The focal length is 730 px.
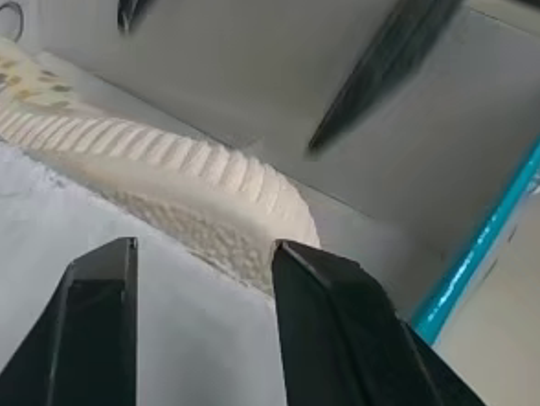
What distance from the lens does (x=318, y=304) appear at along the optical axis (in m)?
0.081

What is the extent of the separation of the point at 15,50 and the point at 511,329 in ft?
0.704

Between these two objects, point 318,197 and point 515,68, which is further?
point 318,197

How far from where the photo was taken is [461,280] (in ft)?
0.488

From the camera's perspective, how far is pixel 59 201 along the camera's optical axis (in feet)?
0.385

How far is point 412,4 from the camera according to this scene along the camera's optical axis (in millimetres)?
191

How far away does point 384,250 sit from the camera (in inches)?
9.99

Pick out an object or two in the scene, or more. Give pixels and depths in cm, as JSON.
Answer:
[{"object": "shoe", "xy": [177, 179], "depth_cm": 16.2}]

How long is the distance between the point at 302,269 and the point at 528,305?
18.6 centimetres

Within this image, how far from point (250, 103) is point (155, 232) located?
0.518 ft

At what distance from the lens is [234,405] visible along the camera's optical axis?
4.07 inches

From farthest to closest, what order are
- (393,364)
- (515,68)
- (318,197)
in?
1. (318,197)
2. (515,68)
3. (393,364)

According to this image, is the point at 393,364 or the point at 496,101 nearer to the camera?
the point at 393,364

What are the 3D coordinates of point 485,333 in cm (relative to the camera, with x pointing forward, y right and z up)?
(24.2, 6.7, -4.2)

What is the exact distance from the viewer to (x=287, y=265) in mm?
92

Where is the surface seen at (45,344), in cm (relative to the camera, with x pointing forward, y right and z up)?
(7.0, -2.3, -1.4)

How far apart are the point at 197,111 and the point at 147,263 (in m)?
0.179

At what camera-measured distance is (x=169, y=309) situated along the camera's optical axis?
0.109 metres
